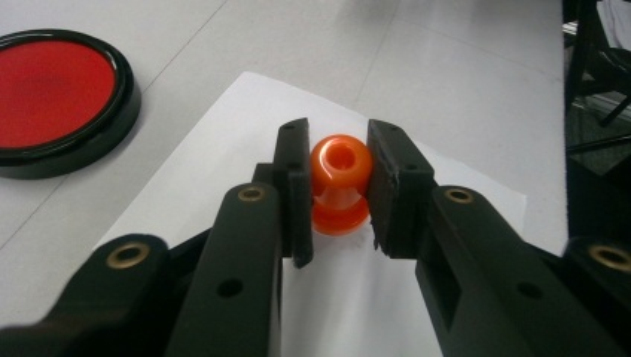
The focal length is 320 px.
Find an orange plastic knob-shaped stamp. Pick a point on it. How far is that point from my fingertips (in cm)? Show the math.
Where the fingertips would meet: pixel (329, 164), depth: about 10.8 cm
Orange plastic knob-shaped stamp: pixel (340, 153), depth: about 9.9 cm
Ahead = object depth - fingertip depth = 9.9 - 10.8 = -0.9 cm
Right of the fingertips: about 0.3 cm
Down from the fingertips: about -0.3 cm
Straight-line distance = sqrt(ahead^2 + right^2 + down^2) = sqrt((-0.9)^2 + 0.3^2 + (-0.3)^2) = 1.0 cm
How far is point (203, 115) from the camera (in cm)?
14.6
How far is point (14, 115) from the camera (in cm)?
12.0
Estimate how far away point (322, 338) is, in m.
0.109
